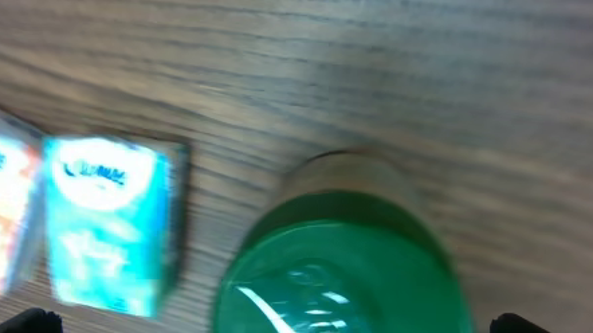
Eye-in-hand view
> Ignore everything else; how wide is the teal tissue pack at x=112, y=255?
0.052 m
> Which is nearer to us in this shot, the teal tissue pack at x=112, y=255 or the green-lidded jar?
the green-lidded jar
> Give the 3D distance separating the teal tissue pack at x=112, y=255 and the green-lidded jar at x=344, y=332.
0.112 m
